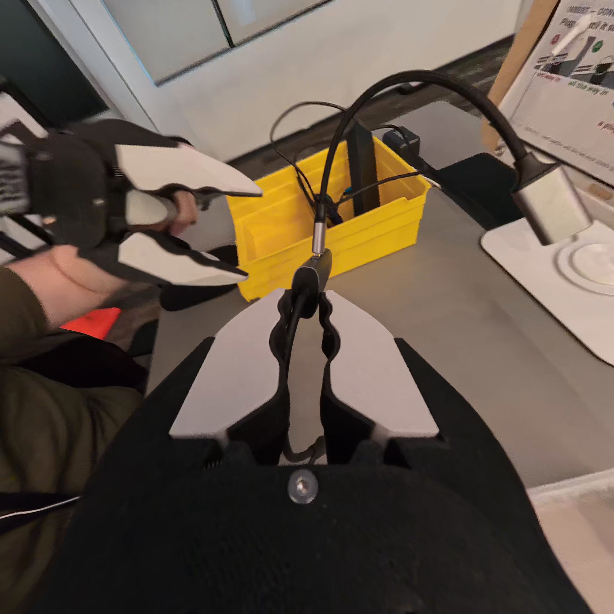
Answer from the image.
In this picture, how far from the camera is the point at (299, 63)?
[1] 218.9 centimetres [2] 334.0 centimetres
1
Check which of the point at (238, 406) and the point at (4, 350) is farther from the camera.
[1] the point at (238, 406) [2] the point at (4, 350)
2
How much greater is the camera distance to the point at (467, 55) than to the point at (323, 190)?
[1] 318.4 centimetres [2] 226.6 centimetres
2
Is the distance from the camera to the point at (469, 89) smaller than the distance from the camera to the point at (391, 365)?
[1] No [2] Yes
1
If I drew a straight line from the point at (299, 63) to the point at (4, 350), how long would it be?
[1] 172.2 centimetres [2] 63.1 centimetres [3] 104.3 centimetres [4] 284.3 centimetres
4
